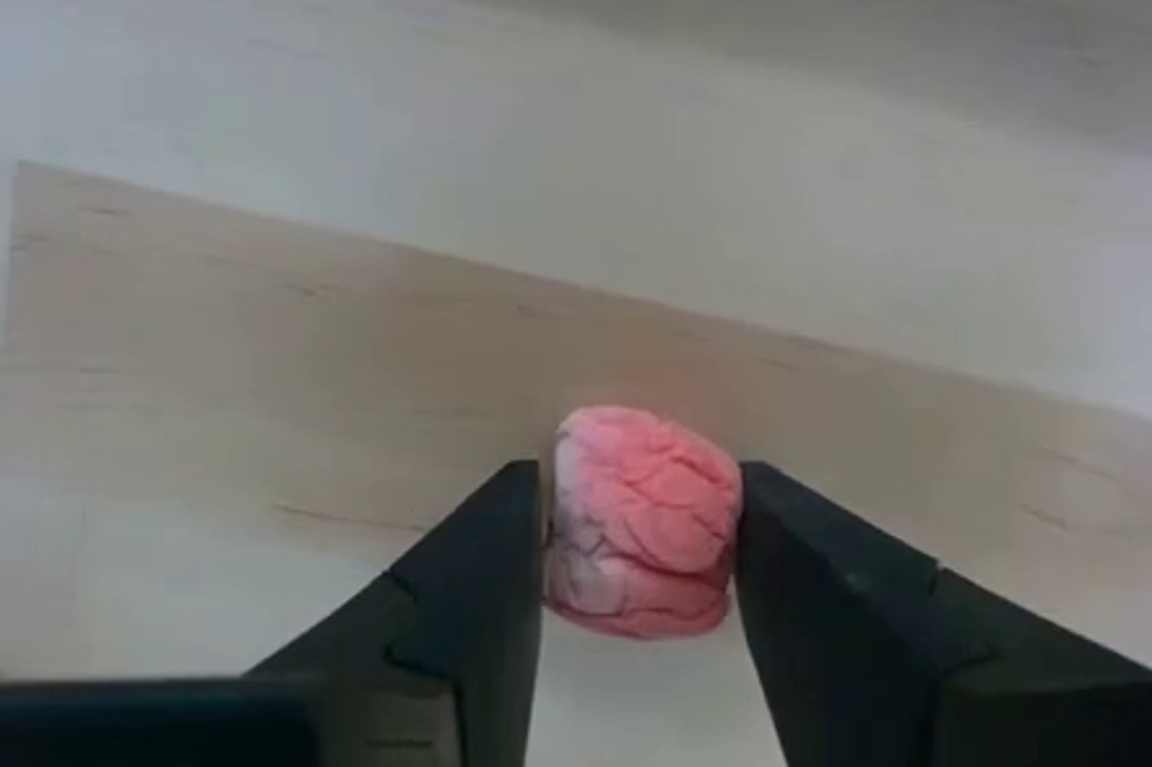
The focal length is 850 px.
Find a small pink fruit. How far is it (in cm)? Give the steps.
Location: (643, 521)
Edges: (631, 634), (653, 415)
Apparent span = sqrt((653 - 631)**2 + (634 - 415)**2) = 220 px
Actual span ~ 2.5 cm
Depth = focal length * actual span / apparent span = 850 * 2.5 / 220 = 9.7 cm
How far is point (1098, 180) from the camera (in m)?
0.10
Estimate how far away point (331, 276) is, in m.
0.11
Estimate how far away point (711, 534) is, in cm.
9.6
